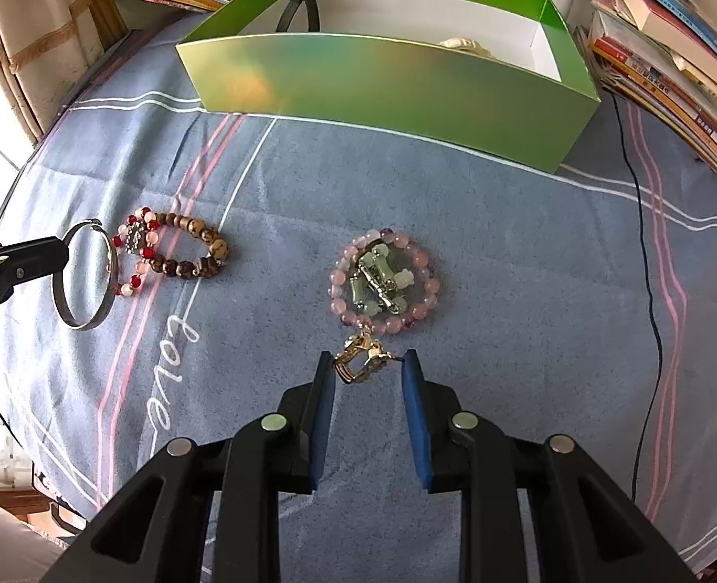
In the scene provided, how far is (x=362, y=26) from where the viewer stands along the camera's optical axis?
249 millimetres

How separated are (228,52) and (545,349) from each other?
261 mm

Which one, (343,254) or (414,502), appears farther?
(343,254)

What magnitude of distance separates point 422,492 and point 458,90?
0.21 metres

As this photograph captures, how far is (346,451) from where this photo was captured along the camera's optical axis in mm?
141

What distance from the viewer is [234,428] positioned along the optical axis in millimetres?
146

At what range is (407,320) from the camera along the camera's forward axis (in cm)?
15.6

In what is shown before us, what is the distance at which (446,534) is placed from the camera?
0.12 metres

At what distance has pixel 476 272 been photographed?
16.6cm

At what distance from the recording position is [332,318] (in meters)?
0.16

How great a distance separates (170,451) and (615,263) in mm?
245

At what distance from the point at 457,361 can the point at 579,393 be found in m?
0.08

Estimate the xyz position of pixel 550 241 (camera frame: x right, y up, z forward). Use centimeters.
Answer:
(11.7, 2.9, 17.0)

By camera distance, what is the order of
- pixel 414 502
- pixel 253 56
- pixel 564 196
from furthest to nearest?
pixel 564 196, pixel 253 56, pixel 414 502

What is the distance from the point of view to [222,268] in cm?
17.4

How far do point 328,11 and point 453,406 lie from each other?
39.1 cm

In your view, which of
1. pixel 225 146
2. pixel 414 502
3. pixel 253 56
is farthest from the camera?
pixel 225 146

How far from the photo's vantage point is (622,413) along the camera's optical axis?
0.437 feet

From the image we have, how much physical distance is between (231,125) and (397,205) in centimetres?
14.6

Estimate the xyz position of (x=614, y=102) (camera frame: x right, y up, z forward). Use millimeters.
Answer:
(249, 182, 199)

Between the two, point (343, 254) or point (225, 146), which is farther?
point (225, 146)

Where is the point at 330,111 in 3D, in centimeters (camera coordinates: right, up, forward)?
(-2.0, 12.2, 19.5)

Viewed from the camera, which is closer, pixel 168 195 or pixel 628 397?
pixel 628 397
